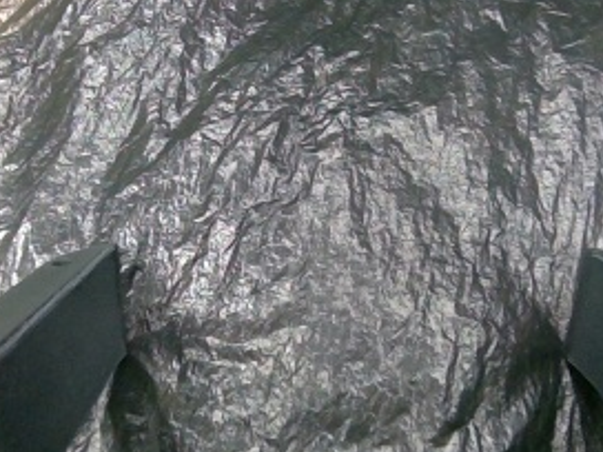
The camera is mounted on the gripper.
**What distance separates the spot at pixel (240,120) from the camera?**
It's about 0.107 m away.

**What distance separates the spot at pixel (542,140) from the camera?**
It's about 0.115 m away.

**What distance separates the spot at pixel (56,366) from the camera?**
It's about 0.064 m away.

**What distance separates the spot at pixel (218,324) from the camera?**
It's about 0.092 m away.

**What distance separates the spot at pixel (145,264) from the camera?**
It's about 0.090 m away.

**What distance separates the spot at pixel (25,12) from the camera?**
It's about 0.138 m away.

